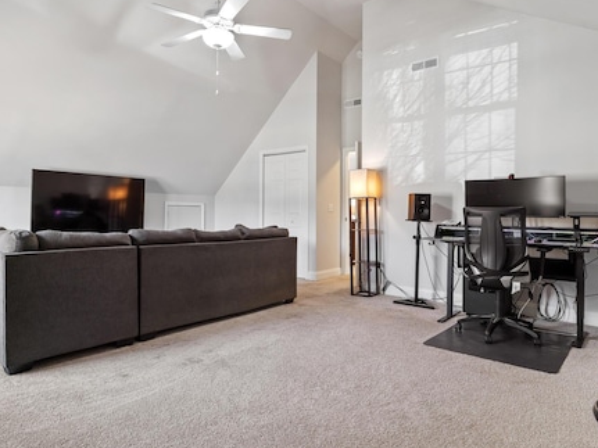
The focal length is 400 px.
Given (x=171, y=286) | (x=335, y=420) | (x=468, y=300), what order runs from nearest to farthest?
1. (x=335, y=420)
2. (x=171, y=286)
3. (x=468, y=300)

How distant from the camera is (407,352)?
312 centimetres

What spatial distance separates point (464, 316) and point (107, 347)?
340 centimetres

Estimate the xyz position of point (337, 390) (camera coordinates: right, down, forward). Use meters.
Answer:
(0.22, 0.97, 2.42)

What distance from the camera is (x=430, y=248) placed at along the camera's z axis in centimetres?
500

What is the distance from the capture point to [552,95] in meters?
4.13

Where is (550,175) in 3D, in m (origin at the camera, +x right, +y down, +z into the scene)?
(2.49, -0.49, 4.11)

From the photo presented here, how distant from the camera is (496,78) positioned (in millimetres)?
4463

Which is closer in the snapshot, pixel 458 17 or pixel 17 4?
pixel 17 4

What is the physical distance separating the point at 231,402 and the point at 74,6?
405cm

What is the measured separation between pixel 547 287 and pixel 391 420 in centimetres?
302

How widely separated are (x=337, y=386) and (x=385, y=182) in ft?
11.1

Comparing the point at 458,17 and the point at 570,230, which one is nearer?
the point at 570,230

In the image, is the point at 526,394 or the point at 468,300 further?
the point at 468,300

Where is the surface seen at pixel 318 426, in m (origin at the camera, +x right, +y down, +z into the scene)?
(0.09, 0.98, 2.01)

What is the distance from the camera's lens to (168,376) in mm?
2578

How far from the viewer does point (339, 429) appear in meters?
1.99

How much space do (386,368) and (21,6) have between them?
14.7ft

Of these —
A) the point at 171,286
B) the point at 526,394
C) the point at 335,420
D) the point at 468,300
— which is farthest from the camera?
the point at 468,300

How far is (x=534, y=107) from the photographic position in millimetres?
4227

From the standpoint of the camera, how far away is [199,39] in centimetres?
504

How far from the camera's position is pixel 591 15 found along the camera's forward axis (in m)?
3.48

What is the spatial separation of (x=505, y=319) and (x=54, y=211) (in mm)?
5369
